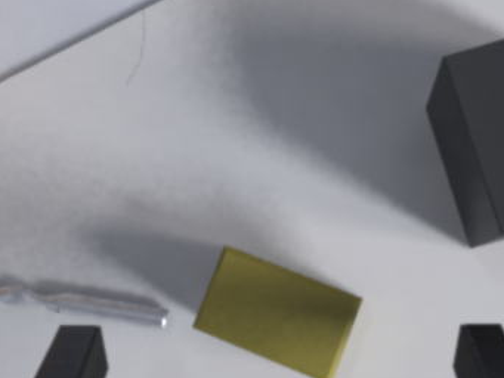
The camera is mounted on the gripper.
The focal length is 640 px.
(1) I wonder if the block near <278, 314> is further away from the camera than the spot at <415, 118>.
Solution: No.
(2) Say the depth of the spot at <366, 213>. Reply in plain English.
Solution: The spot at <366, 213> sits about 6.8 inches away.
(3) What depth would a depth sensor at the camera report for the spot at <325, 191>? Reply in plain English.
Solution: The spot at <325, 191> sits about 6.9 inches away.
